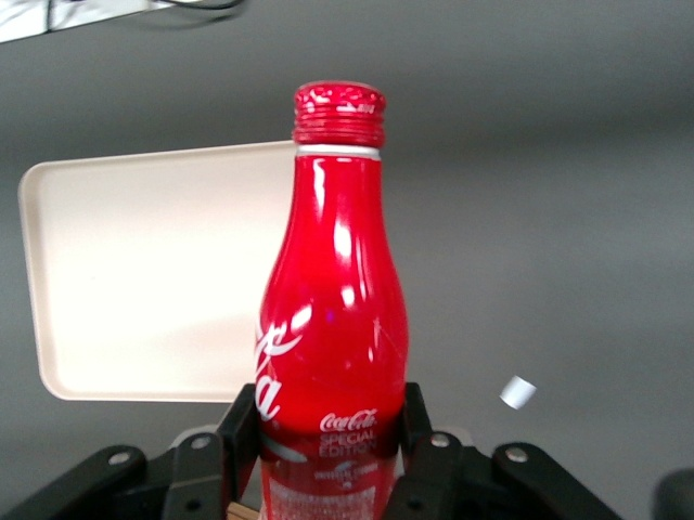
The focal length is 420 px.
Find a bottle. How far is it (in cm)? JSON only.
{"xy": [331, 347], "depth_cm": 11.7}
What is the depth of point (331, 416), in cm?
12.0
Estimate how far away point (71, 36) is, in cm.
44.4
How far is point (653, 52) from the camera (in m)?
0.37
